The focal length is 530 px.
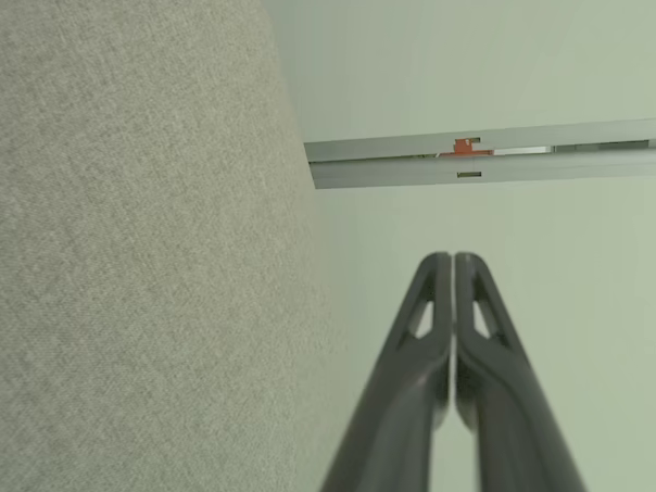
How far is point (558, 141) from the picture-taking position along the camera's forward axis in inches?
25.92

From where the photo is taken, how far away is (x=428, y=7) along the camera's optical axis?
2.033 feet

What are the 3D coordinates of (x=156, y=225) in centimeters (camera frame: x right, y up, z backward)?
(-7.2, 0.9, -24.4)

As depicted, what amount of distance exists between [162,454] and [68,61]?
0.161m

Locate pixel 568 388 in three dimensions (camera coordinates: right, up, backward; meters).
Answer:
(0.426, -0.255, -0.875)

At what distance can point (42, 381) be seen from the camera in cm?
19.0

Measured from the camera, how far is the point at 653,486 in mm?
944

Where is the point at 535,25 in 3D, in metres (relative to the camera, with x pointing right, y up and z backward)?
(0.248, 0.267, -0.592)

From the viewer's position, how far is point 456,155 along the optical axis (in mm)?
717

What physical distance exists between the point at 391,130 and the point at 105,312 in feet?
1.850

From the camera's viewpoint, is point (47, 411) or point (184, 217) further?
point (184, 217)

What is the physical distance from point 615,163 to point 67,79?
653mm

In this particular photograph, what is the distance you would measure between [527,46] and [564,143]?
14.1cm

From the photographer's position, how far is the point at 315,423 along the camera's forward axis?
408 mm

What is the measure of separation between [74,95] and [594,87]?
0.599m

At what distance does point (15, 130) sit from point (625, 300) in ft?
2.648

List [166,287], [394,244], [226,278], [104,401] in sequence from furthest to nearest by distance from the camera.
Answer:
[394,244] > [226,278] > [166,287] > [104,401]

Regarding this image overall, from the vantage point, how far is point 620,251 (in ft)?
2.340

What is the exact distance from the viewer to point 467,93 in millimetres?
661

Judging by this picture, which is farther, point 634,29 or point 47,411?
point 634,29

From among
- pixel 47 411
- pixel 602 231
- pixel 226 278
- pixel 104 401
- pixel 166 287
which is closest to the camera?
pixel 47 411

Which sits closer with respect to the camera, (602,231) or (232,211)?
(232,211)

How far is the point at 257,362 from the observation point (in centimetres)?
32.6
